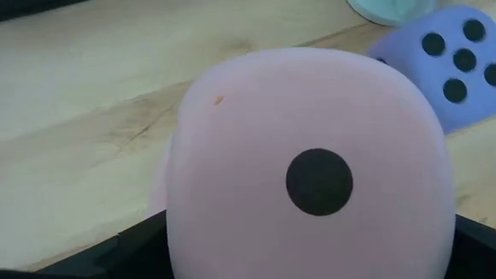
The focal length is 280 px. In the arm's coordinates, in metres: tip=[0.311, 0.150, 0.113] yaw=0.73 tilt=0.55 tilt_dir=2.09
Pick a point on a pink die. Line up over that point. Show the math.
Pink die: pixel (306, 178)
Spot straight below the gripper: (301, 205)
Gap right in the picture ≈ -0.009 m
Gap up in the picture ≈ 0.005 m
Picture right, in the arm's axes = (cos(yaw), sin(yaw)) = (cos(0.73), sin(0.73)) = (0.745, 0.667)
Picture up, in the arm's axes = (-sin(yaw), cos(yaw)) = (-0.667, 0.745)
Move = gap right * picture right + gap up * picture up = -0.009 * (0.745, 0.667) + 0.005 * (-0.667, 0.745) = (-0.010, -0.002) m
New position = tip + move = (0.311, 0.150) + (-0.010, -0.002) = (0.301, 0.148) m
Distance to move = sqrt((-0.010)^2 + (-0.002)^2) = 0.010 m
Lined up before the move (within 0.02 m)? 0.010 < 0.02, so yes
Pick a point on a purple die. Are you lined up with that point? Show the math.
Purple die: pixel (449, 50)
Spot straight below the gripper: (301, 205)
Gap right in the picture ≈ 0.106 m
Gap up in the picture ≈ 0.098 m
Picture right, in the arm's axes = (cos(yaw), sin(yaw)) = (cos(0.73), sin(0.73)) = (0.745, 0.667)
Picture up, in the arm's axes = (-sin(yaw), cos(yaw)) = (-0.667, 0.745)
Move = gap right * picture right + gap up * picture up = 0.106 * (0.745, 0.667) + 0.098 * (-0.667, 0.745) = (0.014, 0.144) m
New position = tip + move = (0.311, 0.150) + (0.014, 0.144) = (0.325, 0.294) m
Distance to move = sqrt(0.014^2 + 0.144^2) = 0.145 m
Lined up (within 0.02 m)? 0.145 >= 0.02, so no
